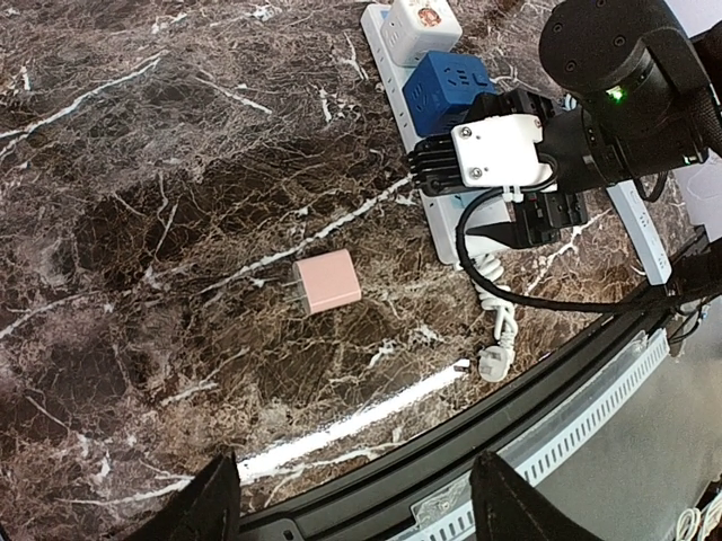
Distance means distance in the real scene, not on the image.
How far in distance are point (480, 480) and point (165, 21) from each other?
1.494 feet

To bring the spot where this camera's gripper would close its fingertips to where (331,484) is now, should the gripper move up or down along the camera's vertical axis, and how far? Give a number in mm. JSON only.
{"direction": "down", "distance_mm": 121}

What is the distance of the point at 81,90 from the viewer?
0.280m

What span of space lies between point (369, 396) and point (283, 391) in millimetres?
71

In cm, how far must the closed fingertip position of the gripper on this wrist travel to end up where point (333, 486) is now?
23.1

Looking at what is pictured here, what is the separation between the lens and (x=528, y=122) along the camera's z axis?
0.724 feet

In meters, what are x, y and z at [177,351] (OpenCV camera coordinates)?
(-0.133, 0.061, 0.273)

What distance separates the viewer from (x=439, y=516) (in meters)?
0.302

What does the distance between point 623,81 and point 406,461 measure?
1.039ft

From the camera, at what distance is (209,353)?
11.03 inches

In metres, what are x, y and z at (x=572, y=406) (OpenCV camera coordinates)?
(0.250, 0.152, 0.372)

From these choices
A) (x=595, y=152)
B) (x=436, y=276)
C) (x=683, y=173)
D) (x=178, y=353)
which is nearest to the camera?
(x=595, y=152)

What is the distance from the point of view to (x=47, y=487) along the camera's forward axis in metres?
0.214

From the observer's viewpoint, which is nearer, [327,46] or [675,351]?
[327,46]

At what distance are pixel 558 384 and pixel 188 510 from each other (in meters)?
0.414

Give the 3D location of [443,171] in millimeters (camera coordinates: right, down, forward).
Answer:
(53, -58, 214)

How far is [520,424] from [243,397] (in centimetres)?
27.2

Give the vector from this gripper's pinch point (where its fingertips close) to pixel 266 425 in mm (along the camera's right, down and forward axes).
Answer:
(-69, 66, 190)

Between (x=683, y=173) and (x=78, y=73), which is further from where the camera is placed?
(x=683, y=173)

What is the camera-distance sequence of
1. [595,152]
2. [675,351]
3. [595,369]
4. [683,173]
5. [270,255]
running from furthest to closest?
[683,173]
[675,351]
[595,369]
[270,255]
[595,152]

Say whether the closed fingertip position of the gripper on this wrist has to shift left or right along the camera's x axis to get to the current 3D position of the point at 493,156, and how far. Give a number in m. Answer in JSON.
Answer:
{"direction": "right", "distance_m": 0.082}

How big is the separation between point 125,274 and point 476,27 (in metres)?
0.527

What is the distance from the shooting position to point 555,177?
0.725ft

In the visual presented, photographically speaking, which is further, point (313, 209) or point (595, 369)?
point (595, 369)

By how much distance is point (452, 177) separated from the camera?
214 mm

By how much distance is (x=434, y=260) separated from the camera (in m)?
0.353

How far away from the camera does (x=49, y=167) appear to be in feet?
0.857
